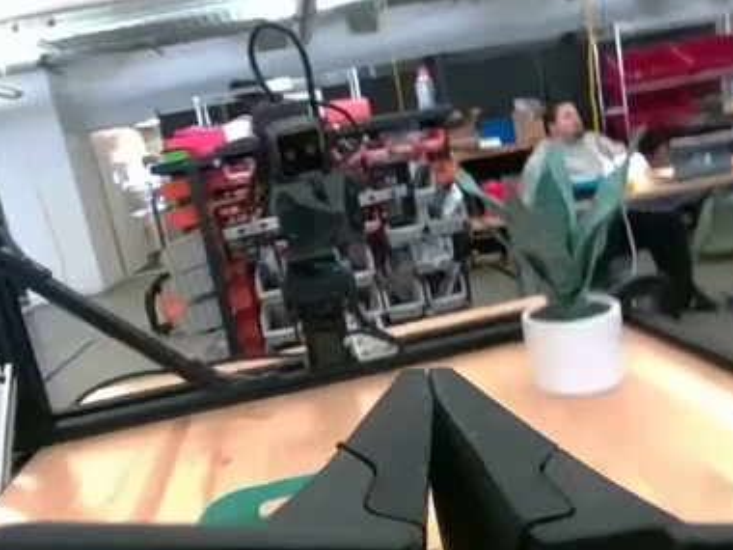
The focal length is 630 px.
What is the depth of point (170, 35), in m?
4.67
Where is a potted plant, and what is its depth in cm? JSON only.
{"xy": [556, 238], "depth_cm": 57.8}
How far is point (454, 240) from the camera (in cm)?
229.9
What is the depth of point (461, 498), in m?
0.08
